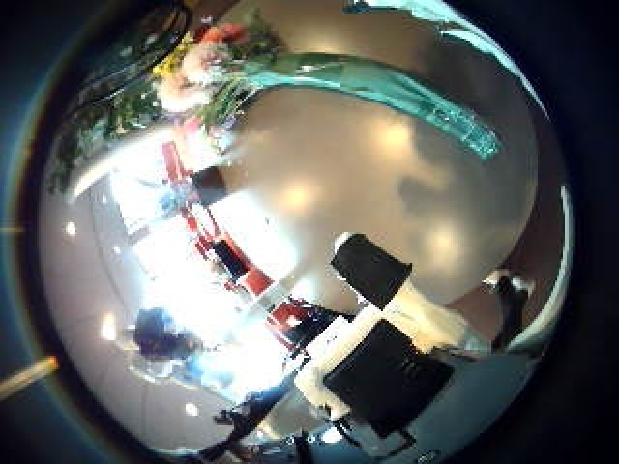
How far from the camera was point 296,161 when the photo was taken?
21.4cm

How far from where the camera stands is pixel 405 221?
158 millimetres

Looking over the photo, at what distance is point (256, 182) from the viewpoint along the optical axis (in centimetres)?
30.4

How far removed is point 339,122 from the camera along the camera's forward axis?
14.8cm

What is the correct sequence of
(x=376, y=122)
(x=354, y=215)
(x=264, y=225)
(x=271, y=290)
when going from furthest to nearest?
(x=271, y=290), (x=264, y=225), (x=354, y=215), (x=376, y=122)

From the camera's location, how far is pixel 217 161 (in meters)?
0.368

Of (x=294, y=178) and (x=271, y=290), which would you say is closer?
(x=294, y=178)

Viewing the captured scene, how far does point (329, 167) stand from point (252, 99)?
19.2cm

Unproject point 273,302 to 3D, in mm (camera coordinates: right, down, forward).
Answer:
(-131, 311, 571)

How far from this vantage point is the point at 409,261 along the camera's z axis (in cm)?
17.7

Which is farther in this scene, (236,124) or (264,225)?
(264,225)

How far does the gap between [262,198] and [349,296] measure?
295 mm

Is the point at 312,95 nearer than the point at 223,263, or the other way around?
the point at 312,95

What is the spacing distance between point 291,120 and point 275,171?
9.4 cm

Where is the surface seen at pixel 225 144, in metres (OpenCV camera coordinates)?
(-0.197, -0.210, 0.303)

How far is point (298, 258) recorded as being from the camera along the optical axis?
347 millimetres

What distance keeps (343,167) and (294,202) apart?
0.370 ft

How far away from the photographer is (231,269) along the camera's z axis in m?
1.126

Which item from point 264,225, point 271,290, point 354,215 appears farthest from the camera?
point 271,290

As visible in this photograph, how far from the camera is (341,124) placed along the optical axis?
0.484 feet

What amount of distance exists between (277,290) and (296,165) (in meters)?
0.541

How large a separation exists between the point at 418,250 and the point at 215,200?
50.5cm

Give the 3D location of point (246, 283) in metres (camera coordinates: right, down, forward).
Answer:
(-0.670, 0.628, 1.562)
